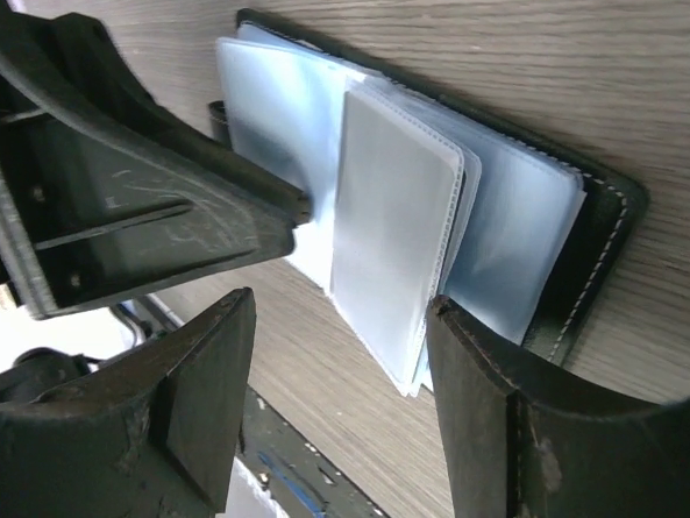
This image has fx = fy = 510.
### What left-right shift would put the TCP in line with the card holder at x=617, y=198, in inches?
Right by 2.4 in

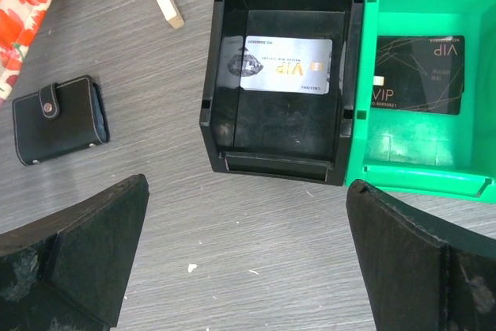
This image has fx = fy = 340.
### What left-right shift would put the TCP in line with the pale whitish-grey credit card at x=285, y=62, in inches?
Right by 1.4 in

